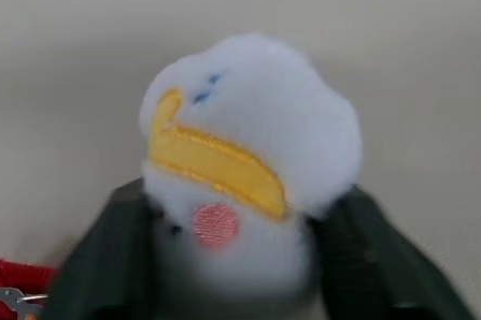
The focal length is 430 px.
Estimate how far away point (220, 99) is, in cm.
7.8
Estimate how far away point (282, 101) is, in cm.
7.8
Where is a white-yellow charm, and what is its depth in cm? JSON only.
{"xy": [248, 172], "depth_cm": 7.3}
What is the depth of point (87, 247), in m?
0.07
